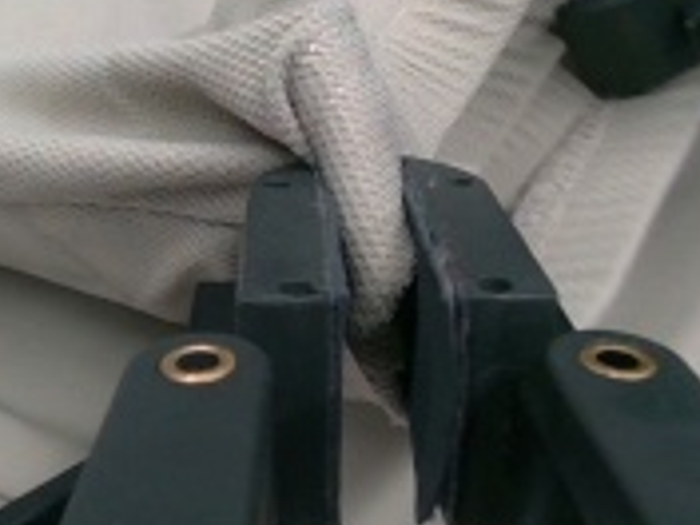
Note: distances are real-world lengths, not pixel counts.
The distance separating the spot at pixel (328,375) and the spot at pixel (475,200) is roughly 32 mm.
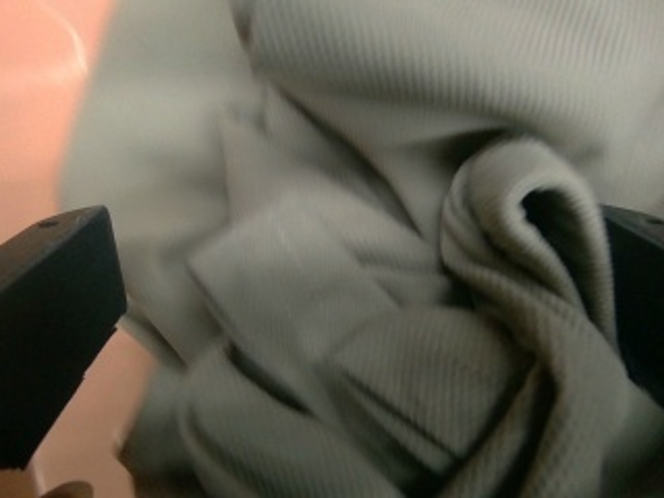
The distance separating the spot at pixel (214,30) and the spot at pixel (189,312) is roughly 62 mm.
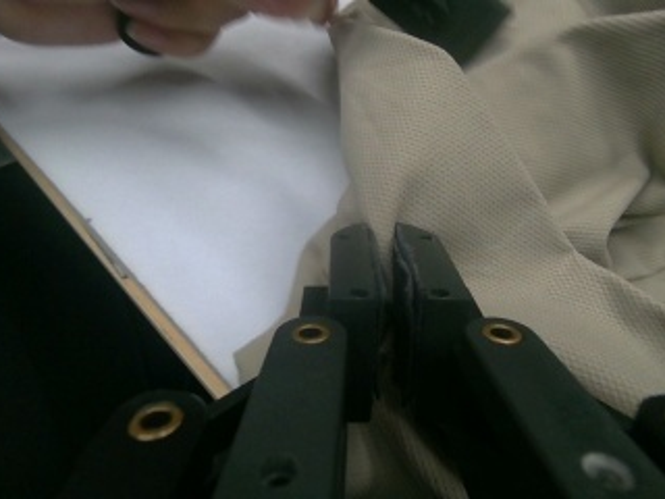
The distance separating the spot at pixel (549,371) and the shirt near (528,188) is roughly 71 mm.
